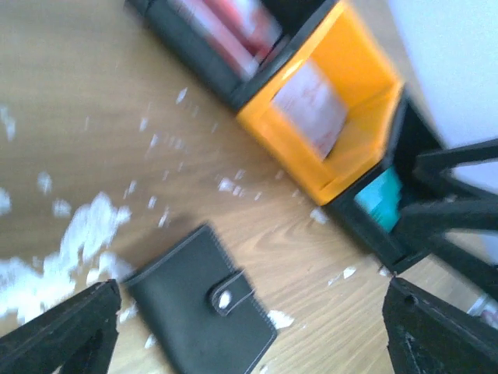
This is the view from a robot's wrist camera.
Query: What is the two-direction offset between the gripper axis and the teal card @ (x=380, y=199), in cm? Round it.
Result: In the end effector's frame, pointing the fingers straight at the teal card @ (x=380, y=199) calls for a shift of 16 centimetres right and 10 centimetres down.
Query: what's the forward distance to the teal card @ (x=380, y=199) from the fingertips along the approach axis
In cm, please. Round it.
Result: The approach depth from the fingertips to the teal card @ (x=380, y=199) is about 26 centimetres.
